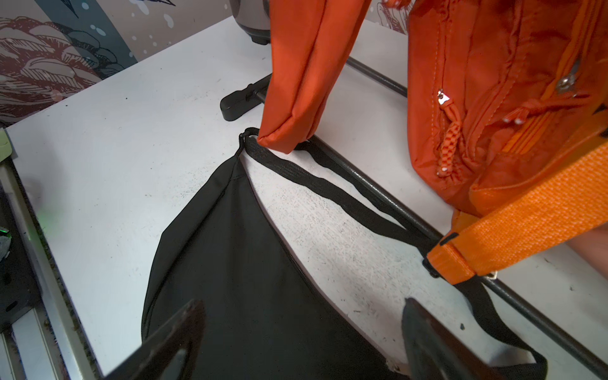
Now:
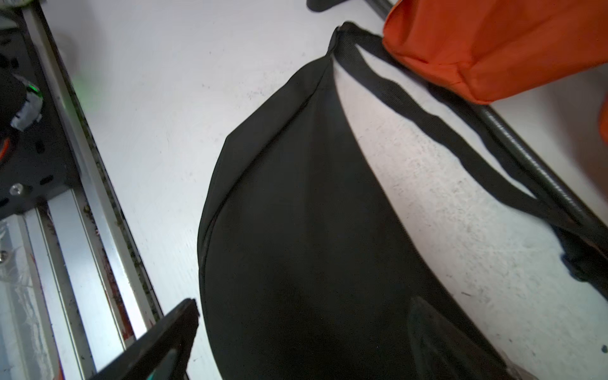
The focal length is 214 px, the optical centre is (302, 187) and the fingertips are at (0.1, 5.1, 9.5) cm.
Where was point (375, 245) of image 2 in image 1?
[283, 290]
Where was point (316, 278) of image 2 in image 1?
[237, 330]
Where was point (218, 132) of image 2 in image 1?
[157, 229]
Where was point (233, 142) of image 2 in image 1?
[168, 236]
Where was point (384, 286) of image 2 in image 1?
[292, 321]
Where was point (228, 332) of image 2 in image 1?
out of view
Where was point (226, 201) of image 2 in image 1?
[163, 285]
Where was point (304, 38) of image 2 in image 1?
[222, 141]
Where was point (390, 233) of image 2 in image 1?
[294, 277]
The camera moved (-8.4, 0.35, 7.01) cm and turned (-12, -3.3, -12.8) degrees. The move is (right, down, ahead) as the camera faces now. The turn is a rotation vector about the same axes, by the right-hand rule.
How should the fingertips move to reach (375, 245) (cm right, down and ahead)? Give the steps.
Match in image 1: (283, 290)
Lens distortion: small
Corrected for the turn = (283, 290) rotated by (12, 3.3, 12.8) degrees = (280, 234)
Disparity in x = 280 - 375 = -95 px
Pixels from centre = 280 - 302 = -22 px
Depth = (focal length · move right - pixels from centre · move ahead) / disparity = (214 · (-8.4) - (-22) · 7.01) / (-95) = (-1797.6 - (-154.22)) / (-95) = -1643.38 / (-95) = 17.3 cm
Right of the camera ≈ 6.0 cm
Down from the camera ≈ 4.4 cm
From the fingertips = (right, down, depth) - fingertips = (6.0, 4.4, 17.3) - (0.1, 5.1, 9.5) = (5.9, -0.7, 7.8) cm
Between the fingers? no
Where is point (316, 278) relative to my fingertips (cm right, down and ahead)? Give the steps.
Match in image 1: (237, 330)
Lens distortion: small
Corrected for the turn = (237, 330) rotated by (12, 3.3, 12.8) degrees = (234, 257)
Disparity in x = 234 - 316 = -82 px
Pixels from centre = 234 - 302 = -68 px
Depth = (focal length · move right - pixels from centre · move ahead) / disparity = (214 · (-8.4) - (-68) · 7.01) / (-82) = (-1797.6 - (-476.68)) / (-82) = -1320.92 / (-82) = 16.1 cm
Right of the camera ≈ 1.1 cm
Down from the camera ≈ 6.4 cm
From the fingertips = (right, down, depth) - fingertips = (1.1, 6.4, 16.1) - (0.1, 5.1, 9.5) = (1.0, 1.3, 6.6) cm
Between the fingers? no
